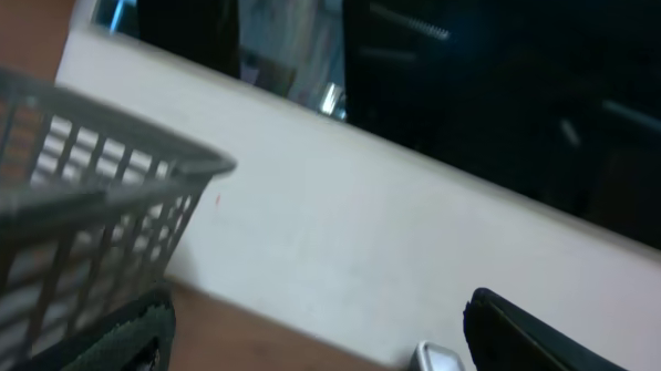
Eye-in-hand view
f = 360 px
Q: how far do the fingers have to go forward to get to the grey basket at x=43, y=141
A: ~31cm
Q: How far left or right should I steer the arm to line up with the grey basket?
A: left by 31cm
